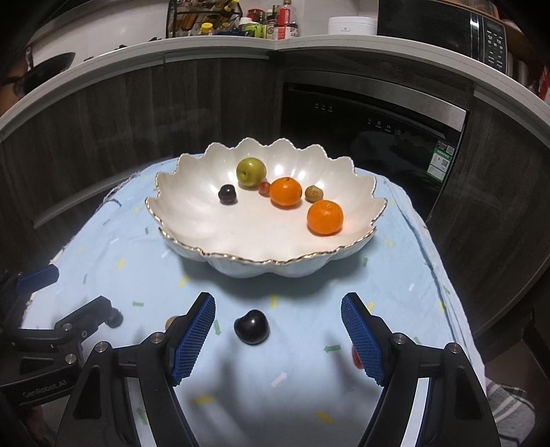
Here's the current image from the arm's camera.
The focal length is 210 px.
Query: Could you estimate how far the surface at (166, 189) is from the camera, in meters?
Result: Approx. 0.237 meters
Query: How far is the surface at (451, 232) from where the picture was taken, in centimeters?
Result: Approx. 35.9 centimeters
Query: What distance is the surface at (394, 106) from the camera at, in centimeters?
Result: Approx. 36.1 centimeters
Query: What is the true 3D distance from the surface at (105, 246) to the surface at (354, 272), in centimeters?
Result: Approx. 32.7 centimeters
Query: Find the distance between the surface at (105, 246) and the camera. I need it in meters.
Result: Approx. 0.222 meters
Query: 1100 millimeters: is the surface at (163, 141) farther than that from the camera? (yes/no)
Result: No
